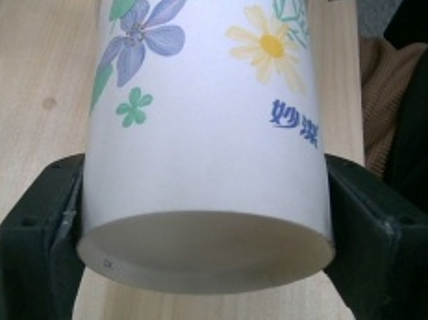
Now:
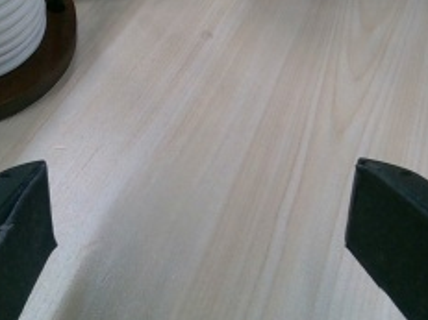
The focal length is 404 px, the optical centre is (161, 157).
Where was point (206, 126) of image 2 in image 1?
hidden
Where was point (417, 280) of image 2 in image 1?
on the gripper
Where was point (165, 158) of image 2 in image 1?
hidden
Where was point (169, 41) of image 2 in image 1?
[6, 126]
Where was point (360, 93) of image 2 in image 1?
hidden
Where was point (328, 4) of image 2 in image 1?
hidden
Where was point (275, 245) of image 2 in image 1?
out of view
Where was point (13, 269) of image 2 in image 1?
on the gripper
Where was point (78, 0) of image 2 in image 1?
out of view
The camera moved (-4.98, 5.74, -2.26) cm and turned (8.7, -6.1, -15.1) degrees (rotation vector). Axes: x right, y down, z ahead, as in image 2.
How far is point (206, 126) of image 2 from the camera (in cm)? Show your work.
Match in image 1: hidden, so can't triangulate
Depth by eye ≈ 18.0 cm
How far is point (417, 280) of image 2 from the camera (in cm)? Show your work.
Match in image 1: it moves with the camera, so can't triangulate
Depth by eye ≈ 7.0 cm
